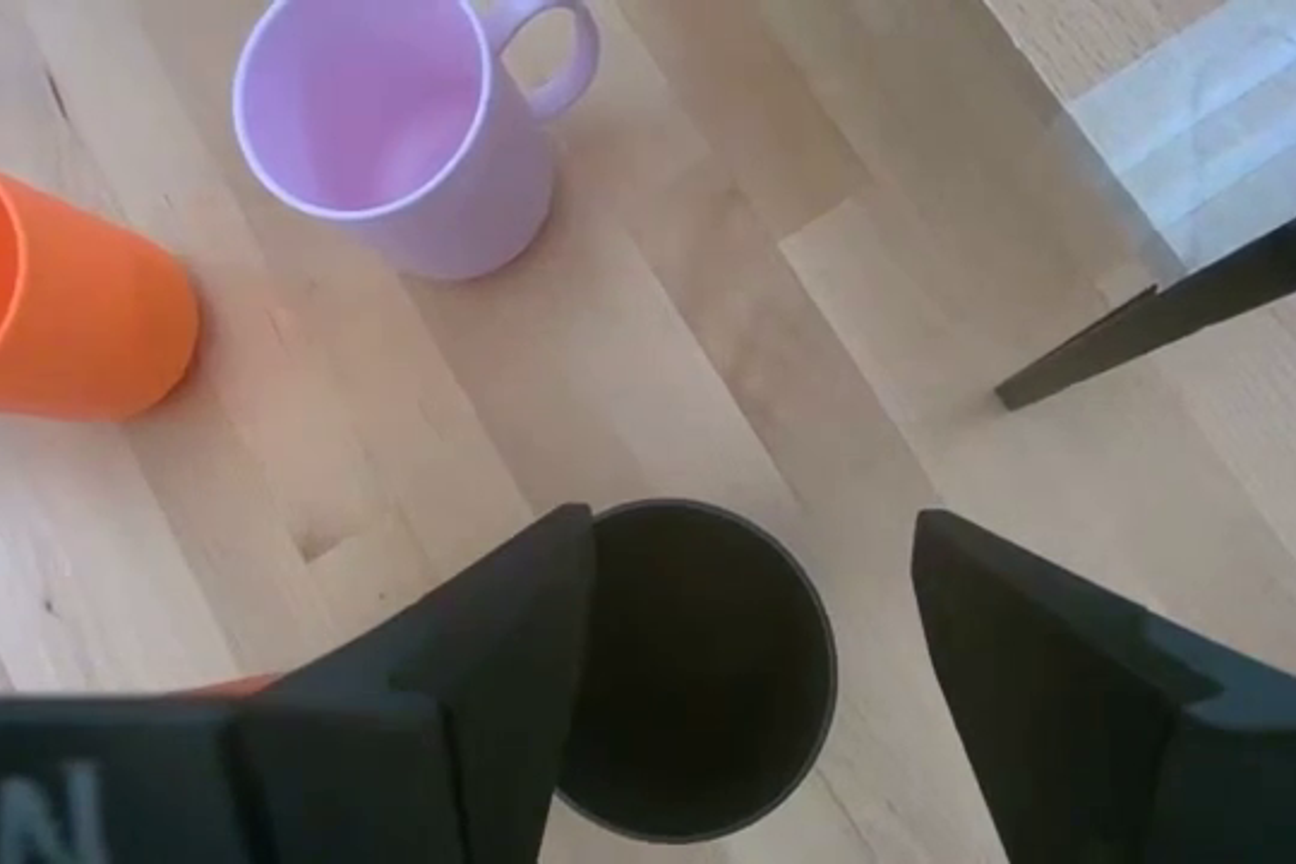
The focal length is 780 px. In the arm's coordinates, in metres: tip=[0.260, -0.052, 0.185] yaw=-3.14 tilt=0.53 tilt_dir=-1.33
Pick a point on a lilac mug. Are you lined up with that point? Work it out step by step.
Lilac mug: pixel (385, 116)
Going straight down, the gripper lands at: (784, 558)
Error right in the image: about -0.153 m
Error up in the image: about 0.171 m
Image right, in the arm's axes = (cos(yaw), sin(yaw)) = (cos(-3.14), sin(-3.14)) = (-1.000, -0.002)
Image up, in the arm's axes = (-sin(yaw), cos(yaw)) = (0.002, -1.000)
Move = error right * image right + error up * image up = -0.153 * (-1.000, -0.002) + 0.171 * (0.002, -1.000) = (0.153, -0.171) m
Goal = tip + move = (0.260, -0.052) + (0.153, -0.171) = (0.413, -0.223) m
Distance to move = sqrt(0.153^2 + (-0.171)^2) = 0.229 m
Lined up (within 0.02 m)? 0.229 >= 0.02, so no
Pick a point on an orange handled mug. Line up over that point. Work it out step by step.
Orange handled mug: pixel (58, 315)
Going straight down, the gripper lands at: (784, 558)
Error right in the image: about -0.241 m
Error up in the image: about 0.080 m
Image right, in the arm's axes = (cos(yaw), sin(yaw)) = (cos(-3.14), sin(-3.14)) = (-1.000, -0.002)
Image up, in the arm's axes = (-sin(yaw), cos(yaw)) = (0.002, -1.000)
Move = error right * image right + error up * image up = -0.241 * (-1.000, -0.002) + 0.080 * (0.002, -1.000) = (0.241, -0.080) m
Goal = tip + move = (0.260, -0.052) + (0.241, -0.080) = (0.501, -0.132) m
Distance to move = sqrt(0.241^2 + (-0.080)^2) = 0.254 m
Lined up before moving (within 0.02 m)? 0.254 >= 0.02, so no
